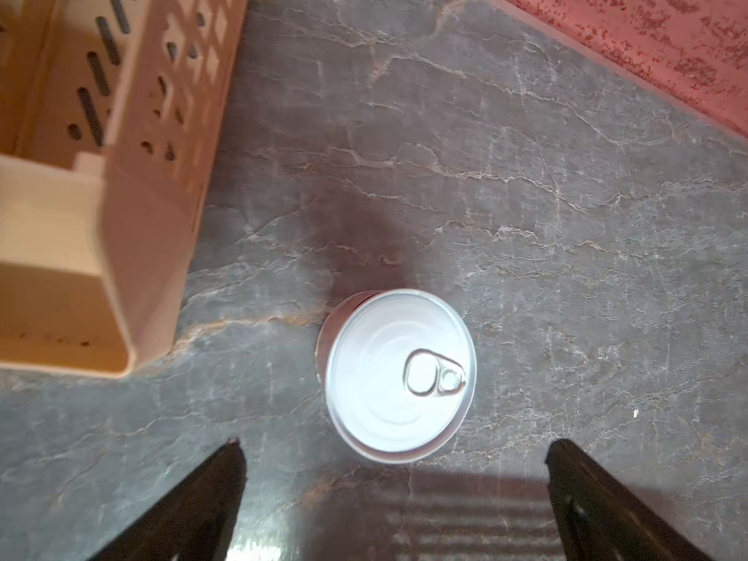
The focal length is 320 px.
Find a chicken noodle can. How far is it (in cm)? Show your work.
Location: (394, 349)
Endpoints: (321, 381), (476, 370)
Size in pixels = √((476 − 321)² + (381 − 370)²) = 155 px
Actual size ≈ 7.7 cm
Depth = focal length × actual size / size in pixels = 320 × 7.7 / 155 = 15.9 cm
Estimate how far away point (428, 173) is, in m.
0.23
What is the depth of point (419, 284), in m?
0.22
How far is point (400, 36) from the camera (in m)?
0.22
